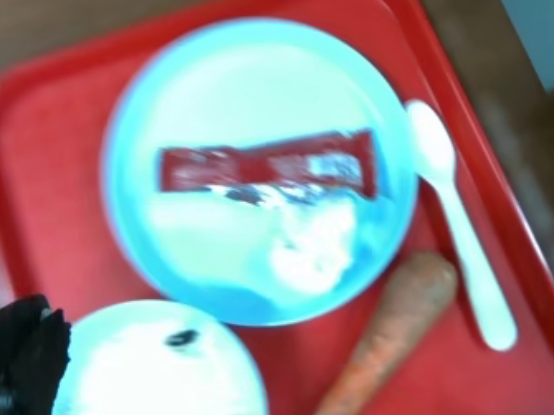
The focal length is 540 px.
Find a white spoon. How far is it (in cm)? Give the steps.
Position in the image: (435, 149)
Opposite edges: (415, 101), (502, 349)
Apparent size = √((502 - 415)² + (349 - 101)²) = 263 px
Real size ≈ 15.9 cm
Distance = focal length × real size / apparent size = 540 × 15.9 / 263 = 32.6 cm
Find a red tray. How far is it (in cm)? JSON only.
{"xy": [463, 387], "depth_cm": 31.9}
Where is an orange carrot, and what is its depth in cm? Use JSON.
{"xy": [420, 288], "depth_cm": 29.9}
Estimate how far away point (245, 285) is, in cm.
32.0
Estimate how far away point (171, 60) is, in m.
0.334
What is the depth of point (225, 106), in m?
0.344
